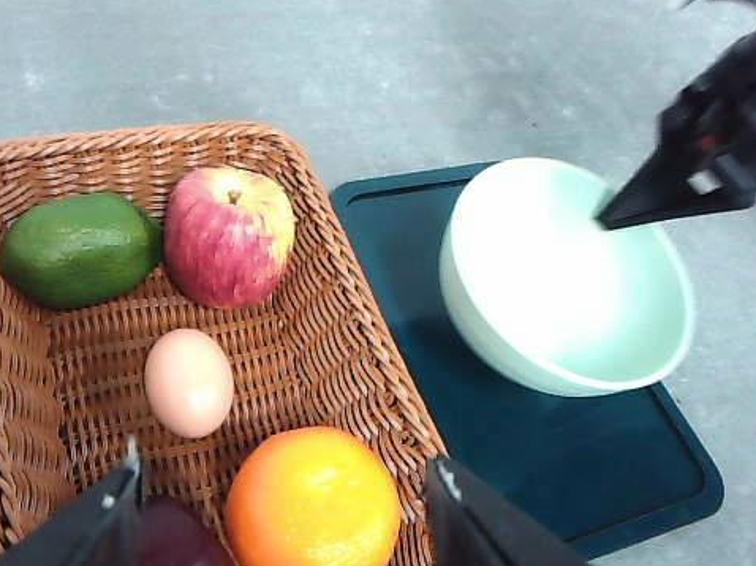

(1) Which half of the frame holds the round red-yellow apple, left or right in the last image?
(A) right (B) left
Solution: B
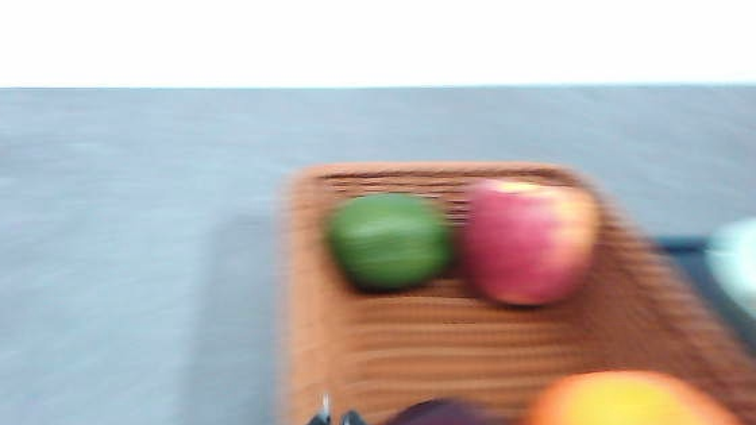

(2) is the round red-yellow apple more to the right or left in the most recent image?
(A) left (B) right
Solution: B
